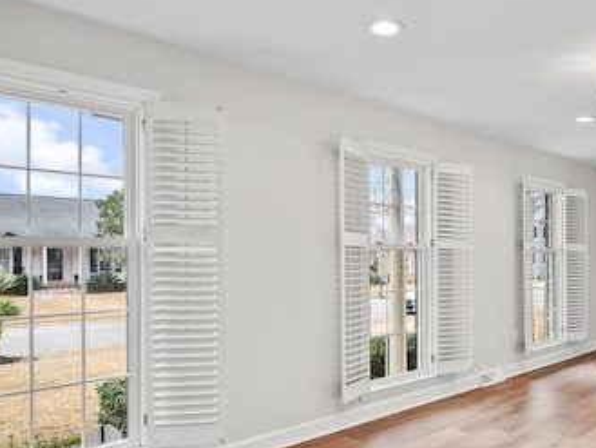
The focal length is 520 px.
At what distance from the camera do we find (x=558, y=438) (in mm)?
3297

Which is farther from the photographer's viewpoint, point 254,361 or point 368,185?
point 368,185

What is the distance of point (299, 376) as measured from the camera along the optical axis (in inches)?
139

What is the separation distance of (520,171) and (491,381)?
2.27 metres

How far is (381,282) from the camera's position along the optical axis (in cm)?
434

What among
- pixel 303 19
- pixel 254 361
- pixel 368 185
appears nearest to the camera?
pixel 303 19

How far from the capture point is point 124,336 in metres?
3.03

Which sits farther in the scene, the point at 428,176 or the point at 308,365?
the point at 428,176

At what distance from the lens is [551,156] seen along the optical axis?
5.74 m

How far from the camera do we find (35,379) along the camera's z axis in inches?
110

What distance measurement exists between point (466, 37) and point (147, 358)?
2.48 meters

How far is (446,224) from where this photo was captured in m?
4.48

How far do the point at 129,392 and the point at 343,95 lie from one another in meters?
2.44

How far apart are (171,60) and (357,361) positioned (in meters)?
2.32

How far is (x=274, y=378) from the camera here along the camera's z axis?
11.1ft

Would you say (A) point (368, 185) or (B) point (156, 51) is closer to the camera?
(B) point (156, 51)

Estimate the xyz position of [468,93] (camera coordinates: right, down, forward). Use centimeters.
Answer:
(127, -96, 372)

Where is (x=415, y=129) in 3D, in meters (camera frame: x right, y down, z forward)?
(1.03, -0.81, 4.39)

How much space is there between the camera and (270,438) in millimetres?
3353

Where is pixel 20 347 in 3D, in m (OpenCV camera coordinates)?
(-1.31, 0.61, 2.75)

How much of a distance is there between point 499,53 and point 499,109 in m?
1.21

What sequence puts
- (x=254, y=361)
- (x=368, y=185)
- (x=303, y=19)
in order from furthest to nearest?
(x=368, y=185) → (x=254, y=361) → (x=303, y=19)

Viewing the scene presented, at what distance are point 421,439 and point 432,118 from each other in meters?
2.65
